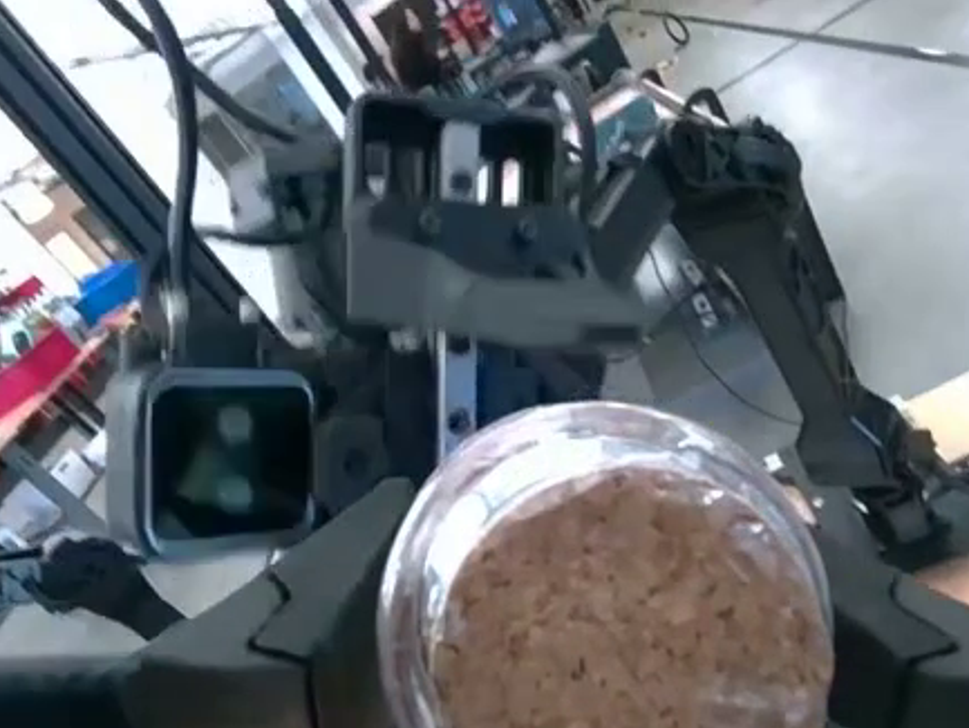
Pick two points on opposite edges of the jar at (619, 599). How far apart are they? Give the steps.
Real size: about 4.4 cm
Opposite edges: (379, 599), (829, 599)
Size in pixels = 829 - 379 = 450 px
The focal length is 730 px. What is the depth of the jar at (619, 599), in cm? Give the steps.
Distance = focal length * real size / size in pixels = 730 * 4.4 / 450 = 7.1 cm
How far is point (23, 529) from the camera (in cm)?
373.2
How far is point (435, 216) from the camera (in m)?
0.171
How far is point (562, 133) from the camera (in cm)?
19.6
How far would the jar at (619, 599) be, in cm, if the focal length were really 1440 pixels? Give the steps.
Distance = focal length * real size / size in pixels = 1440 * 4.4 / 450 = 14.1 cm
